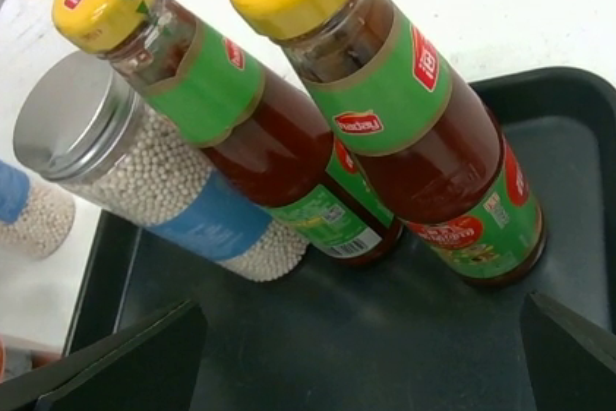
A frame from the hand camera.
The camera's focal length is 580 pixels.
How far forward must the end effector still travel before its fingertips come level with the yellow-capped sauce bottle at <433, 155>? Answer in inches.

Still 2.2 inches.

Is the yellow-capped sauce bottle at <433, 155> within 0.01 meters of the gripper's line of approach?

No

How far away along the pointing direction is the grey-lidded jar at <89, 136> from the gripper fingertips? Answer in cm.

The grey-lidded jar at <89, 136>: 9.1 centimeters.

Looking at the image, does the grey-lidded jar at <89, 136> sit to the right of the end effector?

No

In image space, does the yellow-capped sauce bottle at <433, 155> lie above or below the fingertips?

The yellow-capped sauce bottle at <433, 155> appears above the fingertips in the camera image.

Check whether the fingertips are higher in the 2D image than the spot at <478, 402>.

Yes.

